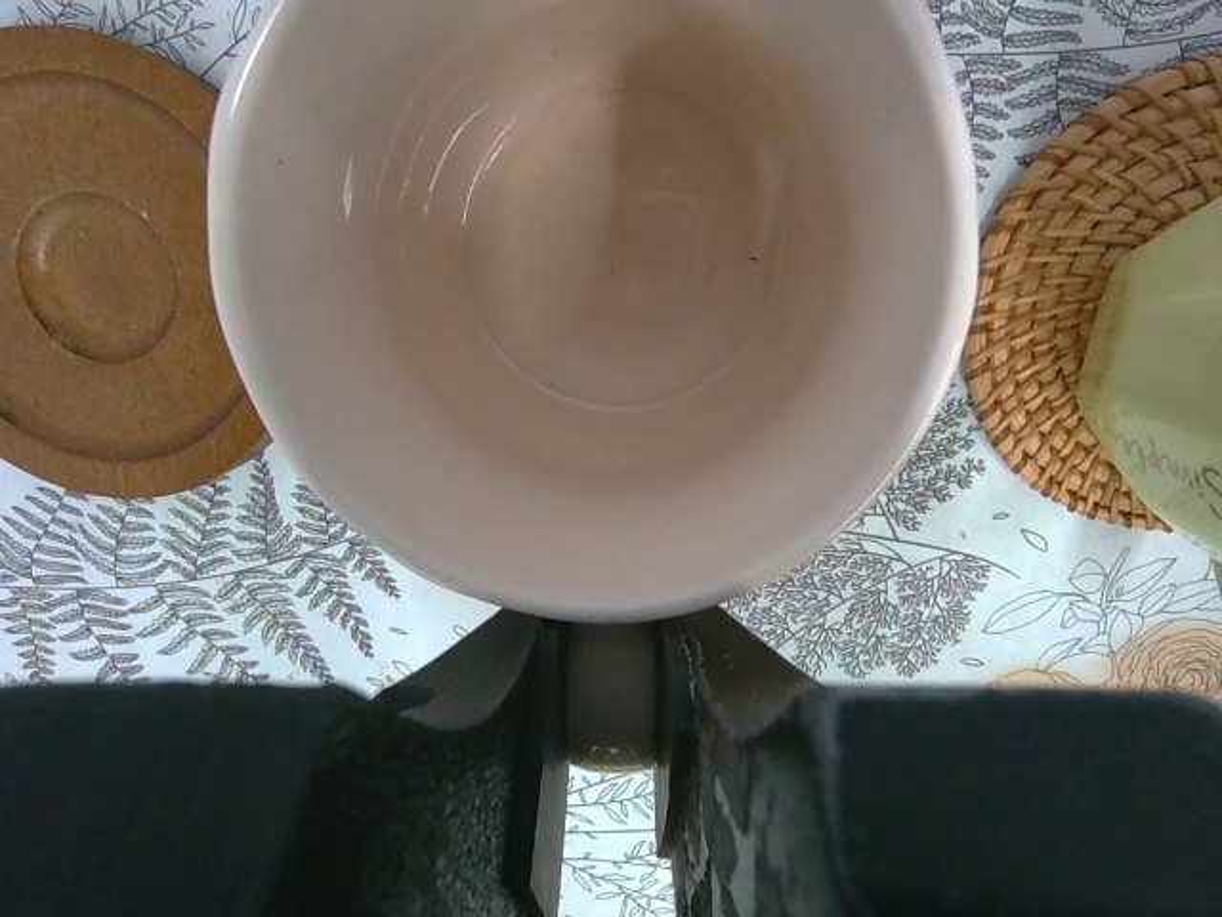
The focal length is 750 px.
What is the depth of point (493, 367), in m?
0.128
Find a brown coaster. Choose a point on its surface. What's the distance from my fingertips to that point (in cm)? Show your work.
Where the fingertips would meet: pixel (614, 560), depth: about 14.9 cm
Brown coaster: pixel (125, 402), depth: about 18.7 cm
Forward = object depth - fingertip depth = 18.7 - 14.9 = 3.8 cm
Right of the fingertips: about -12.4 cm
Down from the fingertips: about -3.5 cm
Total distance = sqrt(forward^2 + right^2 + down^2) = sqrt(3.8^2 + (-12.4)^2 + (-3.5)^2) = 13.4 cm
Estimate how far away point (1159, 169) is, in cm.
16.0
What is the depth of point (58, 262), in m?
0.181
